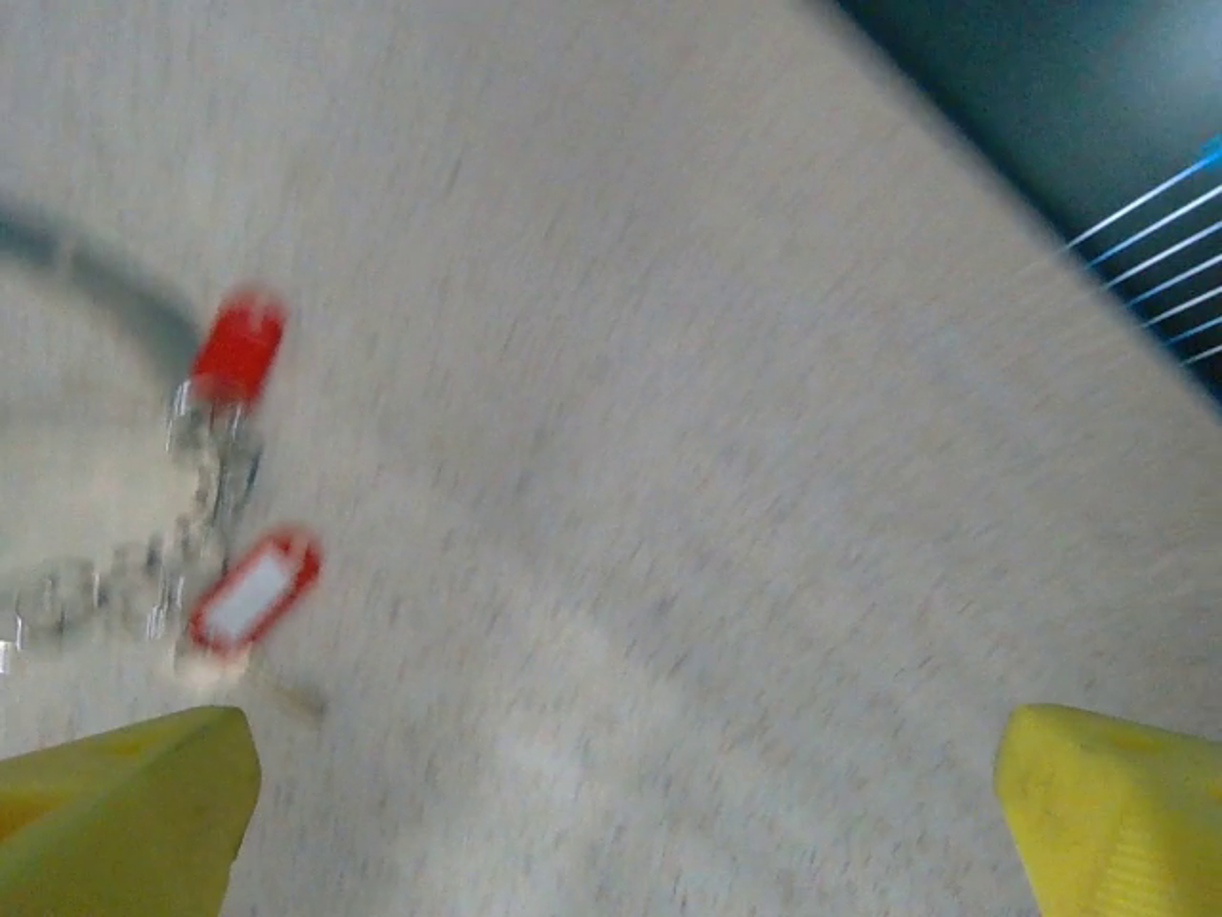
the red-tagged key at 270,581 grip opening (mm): 23
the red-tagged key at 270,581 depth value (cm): 25
